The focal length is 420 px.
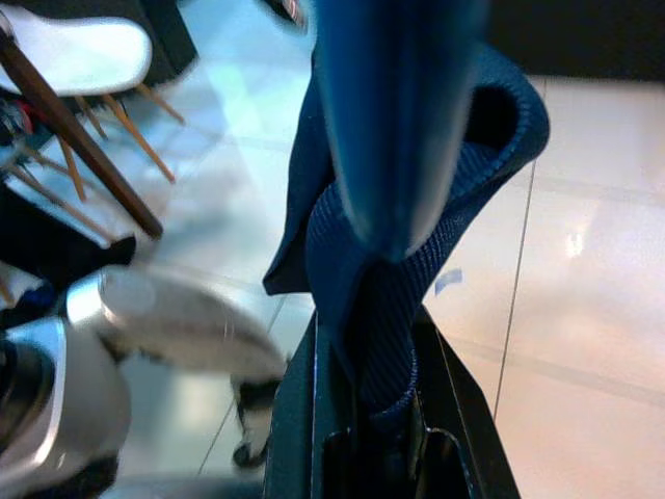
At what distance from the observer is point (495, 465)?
0.206 feet

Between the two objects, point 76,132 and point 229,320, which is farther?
point 76,132

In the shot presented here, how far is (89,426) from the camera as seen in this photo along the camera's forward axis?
0.301m

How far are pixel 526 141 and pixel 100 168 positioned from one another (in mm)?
1270

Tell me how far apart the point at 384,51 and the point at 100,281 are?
395mm

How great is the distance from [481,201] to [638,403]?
0.958 metres

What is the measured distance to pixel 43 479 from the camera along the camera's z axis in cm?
27.9

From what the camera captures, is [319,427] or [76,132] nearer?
[319,427]

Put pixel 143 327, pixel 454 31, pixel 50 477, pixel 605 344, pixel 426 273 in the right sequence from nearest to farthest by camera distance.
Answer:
pixel 454 31 < pixel 426 273 < pixel 50 477 < pixel 143 327 < pixel 605 344

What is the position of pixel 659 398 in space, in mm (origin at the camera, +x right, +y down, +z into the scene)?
(616, 293, 785)

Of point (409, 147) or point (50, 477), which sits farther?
point (50, 477)

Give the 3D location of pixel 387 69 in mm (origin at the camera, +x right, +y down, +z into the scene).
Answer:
(6, -19, 45)

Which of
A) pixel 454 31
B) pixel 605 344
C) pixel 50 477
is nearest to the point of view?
pixel 454 31

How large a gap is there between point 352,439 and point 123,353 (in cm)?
37.1

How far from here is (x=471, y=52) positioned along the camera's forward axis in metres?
0.043

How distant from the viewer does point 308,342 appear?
7.4 cm

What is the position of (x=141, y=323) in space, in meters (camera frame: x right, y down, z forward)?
(-0.172, 0.074, 0.383)

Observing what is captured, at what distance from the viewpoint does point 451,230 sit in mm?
63

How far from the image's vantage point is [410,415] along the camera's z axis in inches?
2.74

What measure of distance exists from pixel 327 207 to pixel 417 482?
0.164 ft

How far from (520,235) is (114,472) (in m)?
0.950

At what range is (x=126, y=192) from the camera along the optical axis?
122.1 centimetres

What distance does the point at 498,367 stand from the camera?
856 mm
